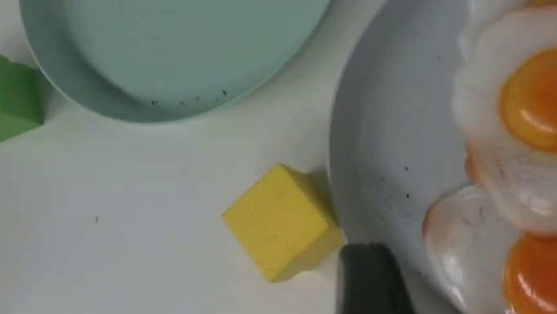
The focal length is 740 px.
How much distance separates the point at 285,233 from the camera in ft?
0.993

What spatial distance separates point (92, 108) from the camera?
14.26 inches

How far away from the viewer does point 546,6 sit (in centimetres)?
29.8

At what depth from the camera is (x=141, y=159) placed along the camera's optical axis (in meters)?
0.372

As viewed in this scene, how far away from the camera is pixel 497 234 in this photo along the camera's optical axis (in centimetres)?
30.1

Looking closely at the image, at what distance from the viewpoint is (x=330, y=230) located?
302mm

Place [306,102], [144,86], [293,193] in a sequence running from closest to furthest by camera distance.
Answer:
[293,193] → [306,102] → [144,86]

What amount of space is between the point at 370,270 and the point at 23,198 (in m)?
0.326

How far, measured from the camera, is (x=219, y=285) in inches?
13.62

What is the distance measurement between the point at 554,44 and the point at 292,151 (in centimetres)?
11.9

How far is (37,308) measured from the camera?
1.243ft

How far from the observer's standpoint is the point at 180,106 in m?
0.365

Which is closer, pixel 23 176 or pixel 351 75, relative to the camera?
pixel 351 75

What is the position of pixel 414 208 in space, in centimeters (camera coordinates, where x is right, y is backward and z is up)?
(5.7, -31.9, -2.1)

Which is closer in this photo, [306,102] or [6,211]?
[306,102]

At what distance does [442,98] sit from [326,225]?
76mm

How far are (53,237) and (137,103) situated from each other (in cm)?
8.4

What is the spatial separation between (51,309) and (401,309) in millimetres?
314

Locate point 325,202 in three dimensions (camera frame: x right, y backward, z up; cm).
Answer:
(2.0, -32.7, -2.0)

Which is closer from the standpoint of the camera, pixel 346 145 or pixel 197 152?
pixel 346 145

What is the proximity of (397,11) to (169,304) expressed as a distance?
0.560 feet

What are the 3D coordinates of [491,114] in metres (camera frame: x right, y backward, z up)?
(0.083, -0.297, 0.017)

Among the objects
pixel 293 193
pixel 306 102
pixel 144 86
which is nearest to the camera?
pixel 293 193
